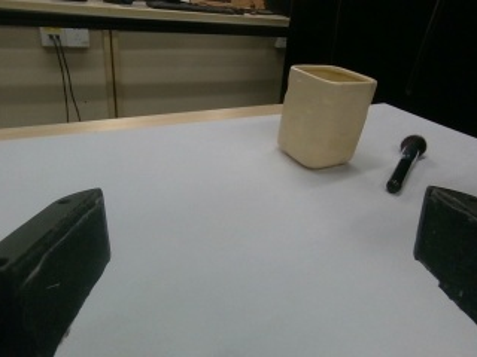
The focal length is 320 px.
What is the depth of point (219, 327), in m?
0.20
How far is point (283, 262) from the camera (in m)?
0.25
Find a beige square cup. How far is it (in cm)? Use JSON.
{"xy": [325, 115], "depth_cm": 35.4}
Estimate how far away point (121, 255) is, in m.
0.24
